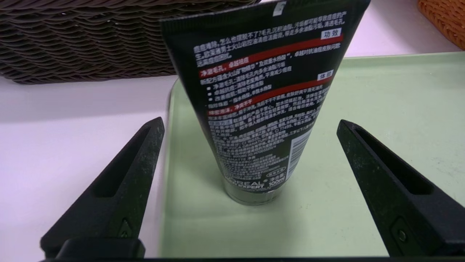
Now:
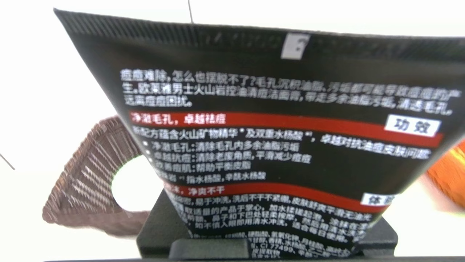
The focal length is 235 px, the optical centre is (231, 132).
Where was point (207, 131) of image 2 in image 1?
moved
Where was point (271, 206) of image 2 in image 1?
moved
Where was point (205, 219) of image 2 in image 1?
moved
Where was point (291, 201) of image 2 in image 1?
moved
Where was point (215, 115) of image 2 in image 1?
moved
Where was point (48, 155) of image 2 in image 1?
out of view
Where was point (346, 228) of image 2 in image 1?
moved
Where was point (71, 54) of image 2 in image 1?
out of view
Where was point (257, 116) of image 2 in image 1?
moved
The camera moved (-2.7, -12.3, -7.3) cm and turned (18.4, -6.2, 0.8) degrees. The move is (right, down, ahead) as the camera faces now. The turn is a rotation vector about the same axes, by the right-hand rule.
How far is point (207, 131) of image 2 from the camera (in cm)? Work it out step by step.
Match in image 1: it moved, so can't triangulate
Depth by eye ~ 6.8 cm
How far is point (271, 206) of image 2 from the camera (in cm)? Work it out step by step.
Match in image 1: it moved, so can't triangulate
Depth by eye ~ 8.5 cm
